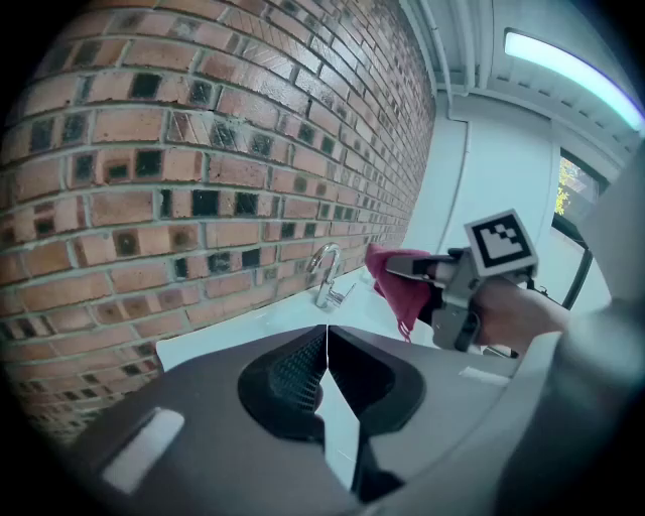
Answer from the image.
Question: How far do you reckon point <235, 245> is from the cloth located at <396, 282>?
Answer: About 30.3 cm

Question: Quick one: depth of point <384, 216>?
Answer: About 82.5 cm

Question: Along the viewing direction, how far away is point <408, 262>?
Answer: About 18.7 cm

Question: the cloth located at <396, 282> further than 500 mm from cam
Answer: No

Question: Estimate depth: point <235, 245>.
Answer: About 28.7 cm

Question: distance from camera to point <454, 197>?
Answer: About 112.9 cm

